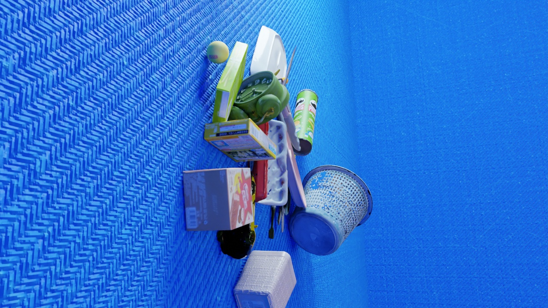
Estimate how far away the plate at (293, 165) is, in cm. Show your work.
Edges: (286, 134), (305, 208)
Physical span ≈ 19.6 cm
Apparent span = √((305 − 286)² + (208 − 134)²) = 76 px
Focal length ≈ 390 px
Distance = focal length × physical span ÷ apparent span = 390 × 19.6 ÷ 76 = 100.6 cm
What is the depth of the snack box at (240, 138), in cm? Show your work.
Edges: (208, 142), (268, 137)
Physical span ≈ 11.1 cm
Apparent span = √((268 − 208)² + (142 − 137)²) = 60 px
Distance = focal length × physical span ÷ apparent span = 390 × 11.1 ÷ 60 = 72.2 cm
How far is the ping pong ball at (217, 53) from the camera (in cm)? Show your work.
Edges: (217, 40), (217, 63)
Physical span ≈ 4.2 cm
Apparent span = 63 − 40 = 23 px
Distance = focal length × physical span ÷ apparent span = 390 × 4.2 ÷ 23 = 71.2 cm
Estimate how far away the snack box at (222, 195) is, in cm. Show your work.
Edges: (184, 199), (252, 199)
Physical span ≈ 10.9 cm
Apparent span = 252 − 184 = 68 px
Distance = focal length × physical span ÷ apparent span = 390 × 10.9 ÷ 68 = 62.5 cm
